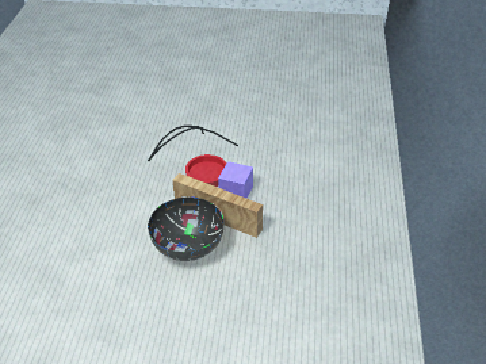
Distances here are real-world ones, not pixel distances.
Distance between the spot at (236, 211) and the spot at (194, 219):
7cm
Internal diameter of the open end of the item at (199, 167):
7cm
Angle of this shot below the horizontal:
42°
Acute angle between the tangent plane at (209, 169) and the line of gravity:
90°
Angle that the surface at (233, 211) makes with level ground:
89°
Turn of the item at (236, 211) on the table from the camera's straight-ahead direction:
61°
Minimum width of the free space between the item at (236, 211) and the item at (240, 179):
3cm
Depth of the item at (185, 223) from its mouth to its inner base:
5cm
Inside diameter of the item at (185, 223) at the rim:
11cm
